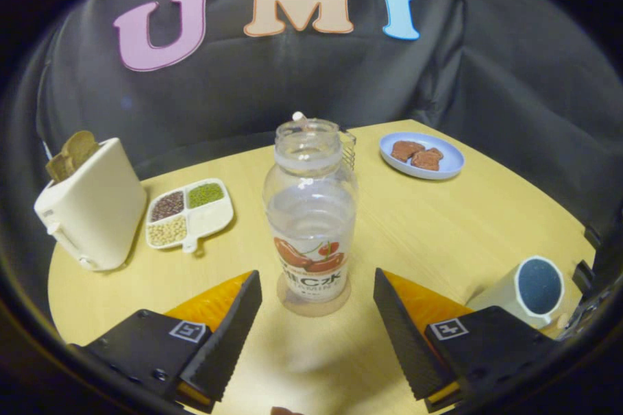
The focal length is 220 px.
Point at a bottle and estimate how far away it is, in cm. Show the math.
Position in the image: (310, 187)
Opposite edges: (265, 206), (356, 212)
Apparent size = sqrt((356 - 265)**2 + (212 - 206)**2) = 91 px
True size ~ 5.3 cm
Depth = focal length * true size / apparent size = 220 * 5.3 / 91 = 12.8 cm
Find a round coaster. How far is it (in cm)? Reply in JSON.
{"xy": [307, 309], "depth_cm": 19.2}
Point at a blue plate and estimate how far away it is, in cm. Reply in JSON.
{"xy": [453, 158], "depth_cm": 43.6}
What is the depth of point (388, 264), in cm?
24.5
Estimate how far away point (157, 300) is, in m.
0.183
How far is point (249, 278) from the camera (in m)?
0.125
